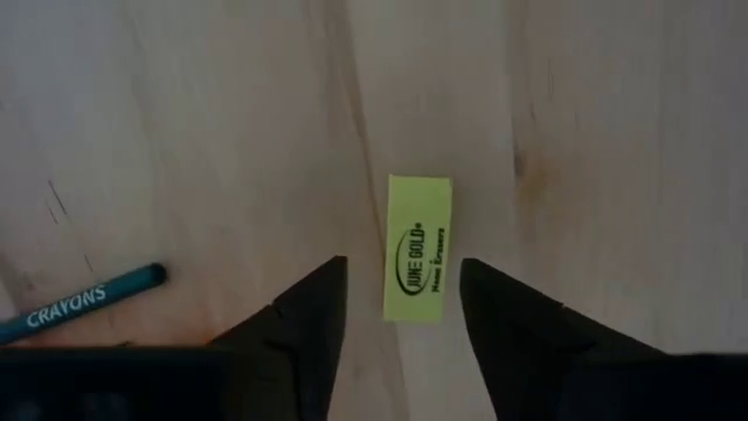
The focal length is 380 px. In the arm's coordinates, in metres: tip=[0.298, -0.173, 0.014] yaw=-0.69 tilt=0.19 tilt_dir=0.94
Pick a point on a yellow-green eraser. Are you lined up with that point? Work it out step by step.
Yellow-green eraser: at (417, 248)
Where the gripper would land: (406, 260)
Error right in the image ≈ 0.004 m
Error up in the image ≈ 0.005 m
Image right, in the arm's axes = (cos(yaw), sin(yaw)) = (cos(-0.69), sin(-0.69)) = (0.771, -0.637)
Image up, in the arm's axes = (-sin(yaw), cos(yaw)) = (0.637, 0.771)
Move = error right * image right + error up * image up = 0.004 * (0.771, -0.637) + 0.005 * (0.637, 0.771) = (0.006, 0.001) m
Target = tip + move = (0.298, -0.173) + (0.006, 0.001) = (0.304, -0.172) m
Distance to move = sqrt(0.006^2 + 0.001^2) = 0.006 m
Lined up (within 0.02 m)? 0.006 < 0.02, so yes
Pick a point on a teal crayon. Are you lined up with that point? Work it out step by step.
Teal crayon: at (81, 305)
Where the gripper would land: (406, 260)
Error right in the image ≈ -0.113 m
Error up in the image ≈ -0.015 m
Image right, in the arm's axes = (cos(yaw), sin(yaw)) = (cos(-0.69), sin(-0.69)) = (0.771, -0.637)
Image up, in the arm's axes = (-sin(yaw), cos(yaw)) = (0.637, 0.771)
Move = error right * image right + error up * image up = -0.113 * (0.771, -0.637) + (-0.015) * (0.637, 0.771) = (-0.097, 0.060) m
Target = tip + move = (0.298, -0.173) + (-0.097, 0.060) = (0.201, -0.113) m
Distance to move = sqrt((-0.097)^2 + 0.060^2) = 0.114 m
Lined up (within 0.02 m)? 0.114 >= 0.02, so no
